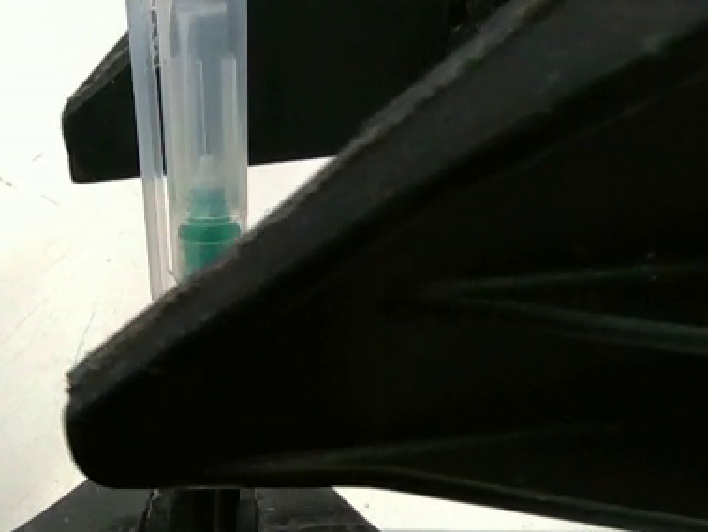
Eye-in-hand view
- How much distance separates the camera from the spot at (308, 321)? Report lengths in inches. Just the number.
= 2.4
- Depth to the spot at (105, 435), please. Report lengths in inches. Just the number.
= 2.6
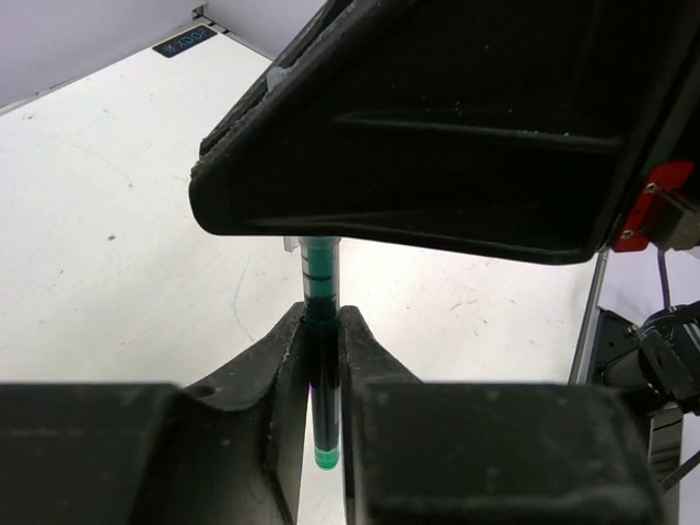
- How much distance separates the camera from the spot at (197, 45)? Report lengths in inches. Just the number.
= 25.5
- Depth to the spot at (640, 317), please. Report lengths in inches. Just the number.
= 20.8
